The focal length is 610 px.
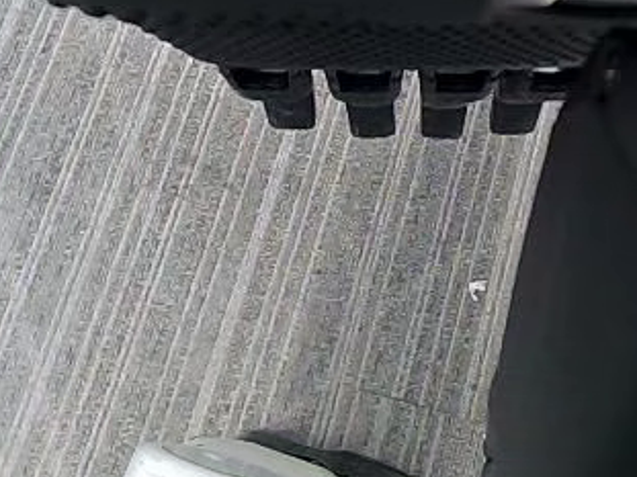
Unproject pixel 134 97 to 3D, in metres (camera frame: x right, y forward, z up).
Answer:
(-0.189, 0.670, 0.147)

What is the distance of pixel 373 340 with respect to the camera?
60.7 centimetres

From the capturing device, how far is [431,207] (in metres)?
0.628

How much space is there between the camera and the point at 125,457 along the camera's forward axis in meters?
0.606

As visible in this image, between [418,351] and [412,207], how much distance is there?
0.482 feet

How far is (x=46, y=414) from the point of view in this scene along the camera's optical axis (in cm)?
61.8

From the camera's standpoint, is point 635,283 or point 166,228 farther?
point 166,228

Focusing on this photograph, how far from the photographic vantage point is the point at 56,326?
2.073ft

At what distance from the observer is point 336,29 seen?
61 millimetres

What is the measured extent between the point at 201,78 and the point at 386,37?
638 millimetres

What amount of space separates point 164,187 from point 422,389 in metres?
0.331

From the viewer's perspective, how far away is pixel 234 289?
24.65 inches

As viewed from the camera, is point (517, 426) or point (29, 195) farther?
point (29, 195)

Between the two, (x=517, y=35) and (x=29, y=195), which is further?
(x=29, y=195)

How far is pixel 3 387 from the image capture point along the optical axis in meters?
0.625

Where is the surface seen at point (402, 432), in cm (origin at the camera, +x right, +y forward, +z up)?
(8.3, 59.0, -18.9)

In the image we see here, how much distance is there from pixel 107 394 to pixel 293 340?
0.181 meters

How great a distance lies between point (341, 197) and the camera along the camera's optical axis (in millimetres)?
636

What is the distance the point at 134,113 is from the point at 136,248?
0.467ft

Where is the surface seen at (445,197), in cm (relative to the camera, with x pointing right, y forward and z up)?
(13.4, 62.9, 4.3)

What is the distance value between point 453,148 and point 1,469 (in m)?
0.532
